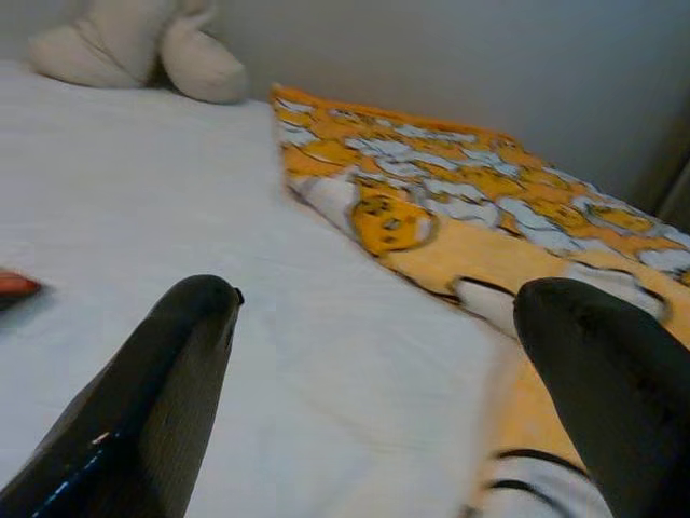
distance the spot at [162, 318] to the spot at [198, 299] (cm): 0.9
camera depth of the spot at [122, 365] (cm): 6.5
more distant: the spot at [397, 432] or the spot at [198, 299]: spot at [397, 432]
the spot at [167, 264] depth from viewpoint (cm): 41.6
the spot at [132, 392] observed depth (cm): 6.0
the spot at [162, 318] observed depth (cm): 7.8
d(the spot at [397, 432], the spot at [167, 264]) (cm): 25.9
